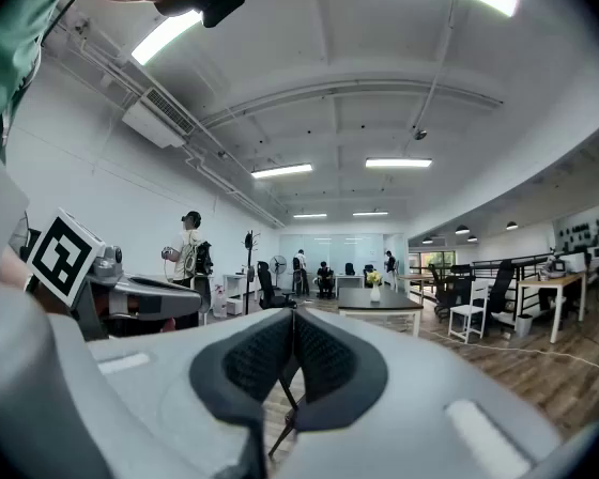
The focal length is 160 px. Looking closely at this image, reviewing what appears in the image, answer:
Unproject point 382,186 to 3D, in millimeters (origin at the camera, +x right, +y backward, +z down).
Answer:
(2964, -5177, -1850)

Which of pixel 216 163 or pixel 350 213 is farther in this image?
pixel 350 213

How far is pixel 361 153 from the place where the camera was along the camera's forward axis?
11.411 feet

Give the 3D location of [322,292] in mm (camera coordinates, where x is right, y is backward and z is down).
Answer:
(793, -5409, 1831)

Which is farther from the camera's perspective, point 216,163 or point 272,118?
point 216,163

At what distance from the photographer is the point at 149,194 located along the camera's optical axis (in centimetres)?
205.7

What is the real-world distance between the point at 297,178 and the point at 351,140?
2.17 metres

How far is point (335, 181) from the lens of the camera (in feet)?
16.43

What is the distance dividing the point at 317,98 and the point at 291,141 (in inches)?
54.72

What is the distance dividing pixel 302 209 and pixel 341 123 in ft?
12.95

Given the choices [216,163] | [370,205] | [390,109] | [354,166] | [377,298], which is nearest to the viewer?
[377,298]

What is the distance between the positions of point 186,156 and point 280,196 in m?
3.99

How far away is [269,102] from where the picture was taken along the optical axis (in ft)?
6.50

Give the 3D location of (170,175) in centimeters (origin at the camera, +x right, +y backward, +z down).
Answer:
(-248.9, -243.5, -119.7)

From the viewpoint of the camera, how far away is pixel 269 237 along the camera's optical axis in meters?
6.48

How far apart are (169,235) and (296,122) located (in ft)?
10.67

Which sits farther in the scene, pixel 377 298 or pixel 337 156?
pixel 337 156

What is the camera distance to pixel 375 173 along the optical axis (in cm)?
436.4

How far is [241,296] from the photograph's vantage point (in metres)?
4.28

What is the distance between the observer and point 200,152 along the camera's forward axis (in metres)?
2.42

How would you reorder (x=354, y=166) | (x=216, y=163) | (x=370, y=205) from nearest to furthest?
1. (x=216, y=163)
2. (x=354, y=166)
3. (x=370, y=205)

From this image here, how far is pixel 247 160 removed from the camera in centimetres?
377.7

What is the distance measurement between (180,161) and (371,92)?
3672 millimetres
